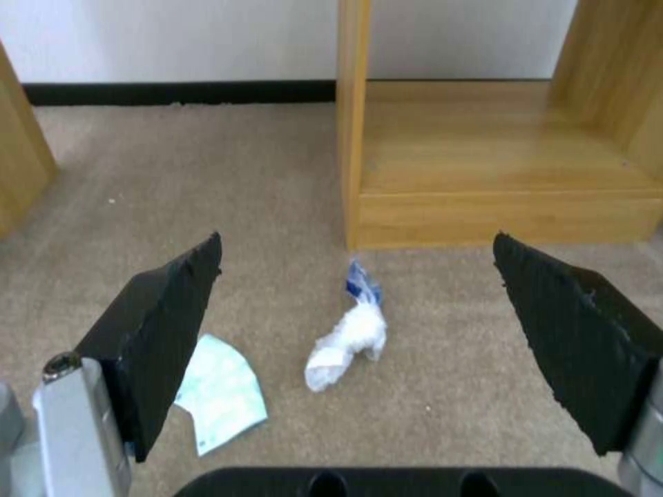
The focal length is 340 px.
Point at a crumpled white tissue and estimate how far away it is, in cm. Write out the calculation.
Pixel: (349, 338)
Opposite edges: (334, 326), (383, 347)
Apparent size = sqrt((383 - 334)^2 + (347 - 326)^2) = 53 px
Physical size ≈ 7.2 cm
Depth = focal length * physical size / apparent size = 340 * 7.2 / 53 = 46.2 cm
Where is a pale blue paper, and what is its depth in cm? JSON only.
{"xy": [221, 389], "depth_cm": 42.6}
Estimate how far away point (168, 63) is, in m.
0.913
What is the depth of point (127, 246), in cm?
60.4
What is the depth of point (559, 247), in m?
0.597
